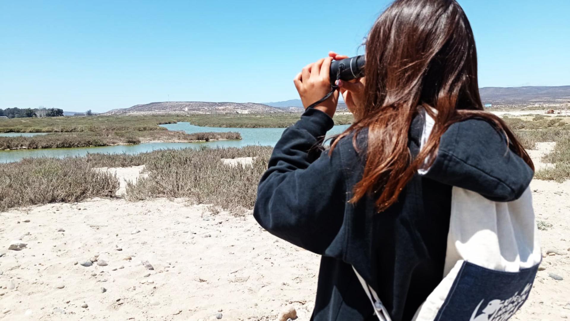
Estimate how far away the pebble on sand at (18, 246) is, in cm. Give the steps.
Edges: (8, 246), (26, 246)
True span ≈ 21.2 cm
Span in the image = 26 − 8 = 18 px
Focal length ≈ 360 px
Depth = focal length × true span ÷ span in the image = 360 × 21.2 ÷ 18 = 424.0 cm
